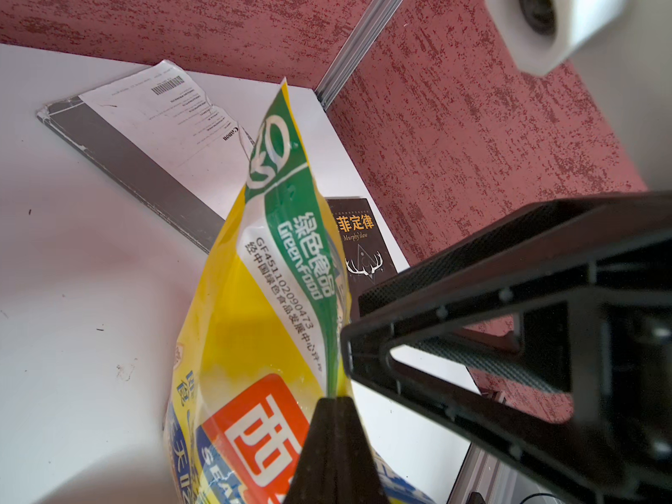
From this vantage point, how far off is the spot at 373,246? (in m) approx. 0.510 m
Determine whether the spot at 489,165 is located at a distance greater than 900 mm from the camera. no
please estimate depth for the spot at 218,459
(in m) approx. 0.121 m
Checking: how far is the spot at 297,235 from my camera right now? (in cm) approx. 11.6 cm
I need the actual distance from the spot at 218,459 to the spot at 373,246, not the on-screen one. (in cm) approx. 41.7 cm
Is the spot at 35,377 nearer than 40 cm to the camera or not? yes
